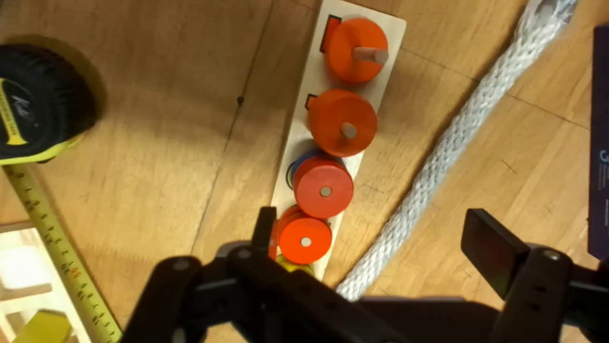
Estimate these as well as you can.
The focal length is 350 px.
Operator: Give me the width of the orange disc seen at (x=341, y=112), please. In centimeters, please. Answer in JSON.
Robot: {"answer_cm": 4.1}
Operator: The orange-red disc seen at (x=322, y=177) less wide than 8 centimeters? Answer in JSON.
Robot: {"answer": true}
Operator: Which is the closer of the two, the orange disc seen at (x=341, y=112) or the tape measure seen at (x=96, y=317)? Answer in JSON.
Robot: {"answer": "orange disc"}
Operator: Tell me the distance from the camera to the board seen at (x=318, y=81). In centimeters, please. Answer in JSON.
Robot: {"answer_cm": 22.0}
